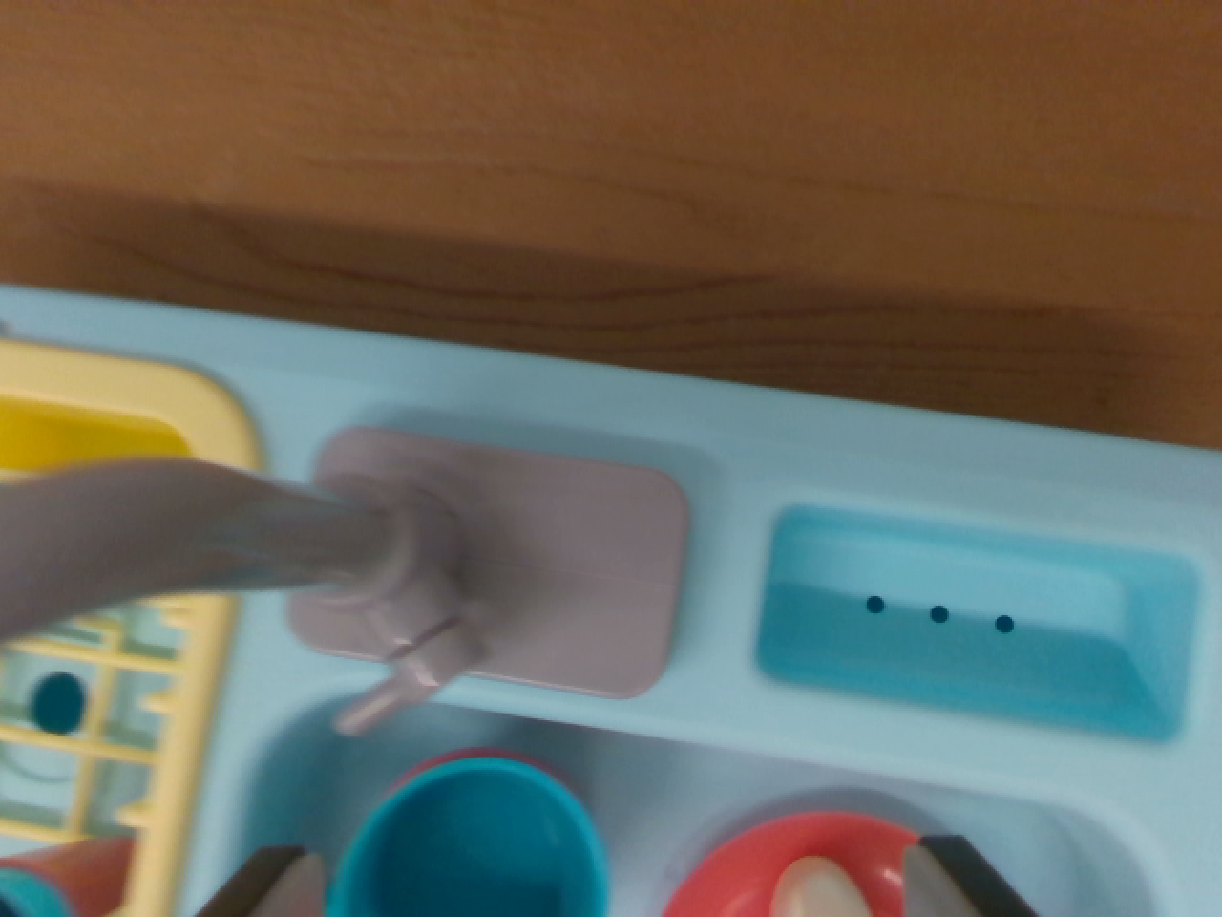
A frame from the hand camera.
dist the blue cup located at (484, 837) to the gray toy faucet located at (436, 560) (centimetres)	11
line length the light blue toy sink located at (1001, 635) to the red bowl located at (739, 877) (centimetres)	9
